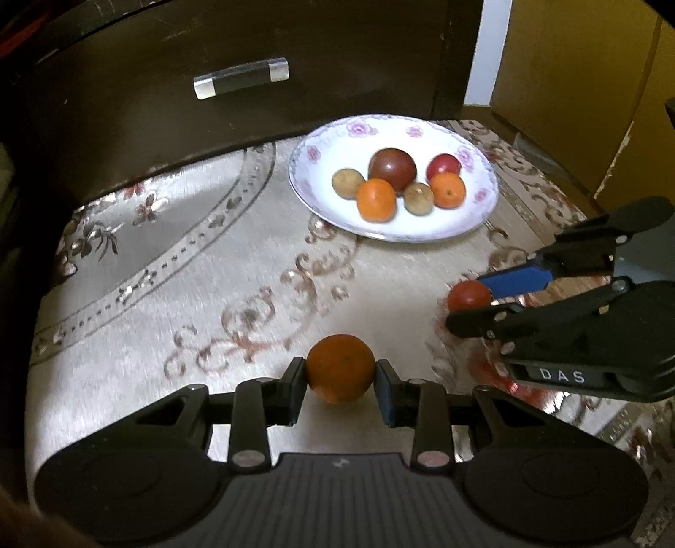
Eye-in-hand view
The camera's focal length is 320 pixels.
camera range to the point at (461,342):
0.197 metres
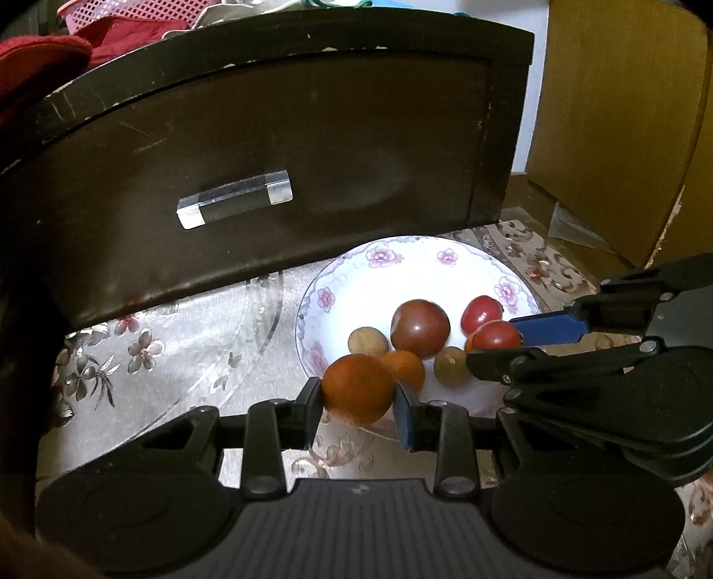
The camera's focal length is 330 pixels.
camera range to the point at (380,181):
0.275 metres
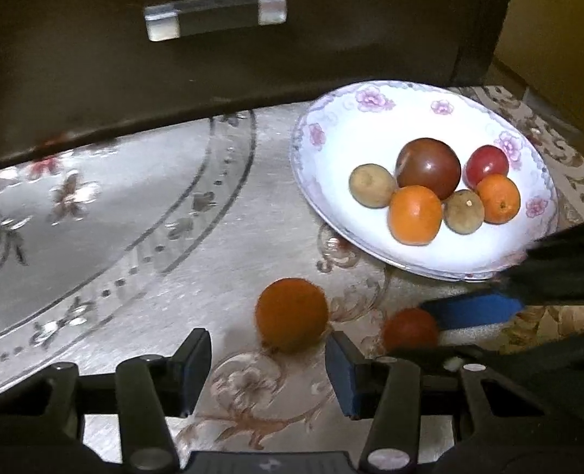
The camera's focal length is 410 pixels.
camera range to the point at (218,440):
0.166 metres
